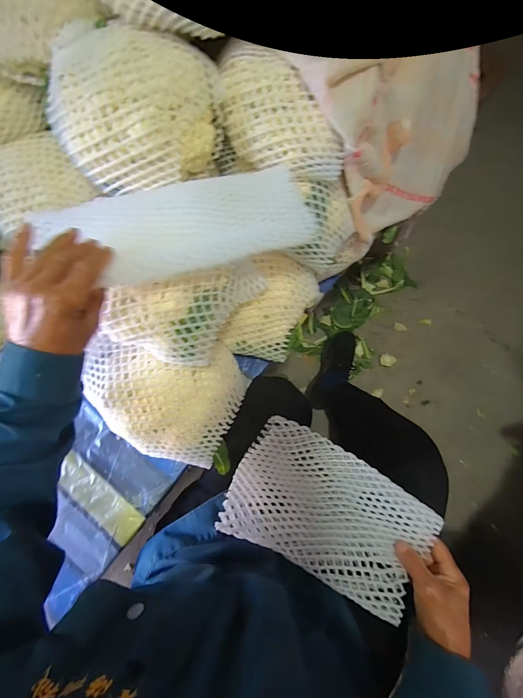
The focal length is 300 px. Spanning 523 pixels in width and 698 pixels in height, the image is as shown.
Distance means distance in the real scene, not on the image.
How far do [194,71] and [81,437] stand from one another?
56.2 centimetres

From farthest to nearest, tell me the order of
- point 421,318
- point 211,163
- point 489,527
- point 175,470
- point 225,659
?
point 421,318 → point 489,527 → point 175,470 → point 211,163 → point 225,659

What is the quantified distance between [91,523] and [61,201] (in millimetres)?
495

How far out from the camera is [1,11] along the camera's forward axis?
36.0cm

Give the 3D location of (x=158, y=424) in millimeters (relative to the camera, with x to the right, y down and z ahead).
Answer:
(-145, 106, 426)

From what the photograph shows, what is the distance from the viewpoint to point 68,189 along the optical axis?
453 millimetres

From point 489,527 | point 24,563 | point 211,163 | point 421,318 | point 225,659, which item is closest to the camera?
point 225,659

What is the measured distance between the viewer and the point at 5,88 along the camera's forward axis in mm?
418

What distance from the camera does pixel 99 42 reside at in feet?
1.169

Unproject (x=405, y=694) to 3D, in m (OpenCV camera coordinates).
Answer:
(0.164, 0.394, 0.345)

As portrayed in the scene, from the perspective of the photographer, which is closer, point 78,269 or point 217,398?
point 78,269

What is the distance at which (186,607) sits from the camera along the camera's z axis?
10.87 inches

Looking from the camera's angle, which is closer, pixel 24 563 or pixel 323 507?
pixel 24 563

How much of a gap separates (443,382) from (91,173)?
1.076 metres

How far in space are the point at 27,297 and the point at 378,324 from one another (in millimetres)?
1000

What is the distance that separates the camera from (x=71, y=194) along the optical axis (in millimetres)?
457

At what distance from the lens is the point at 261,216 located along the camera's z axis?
0.362 meters

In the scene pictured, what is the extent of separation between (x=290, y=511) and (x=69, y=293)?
0.409 meters

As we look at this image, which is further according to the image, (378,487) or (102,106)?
(378,487)

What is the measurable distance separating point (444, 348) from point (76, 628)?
45.16 inches

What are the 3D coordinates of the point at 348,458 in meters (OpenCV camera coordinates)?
(0.134, 0.169, 0.467)

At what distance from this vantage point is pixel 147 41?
35.5 cm

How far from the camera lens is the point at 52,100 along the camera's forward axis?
1.231 ft
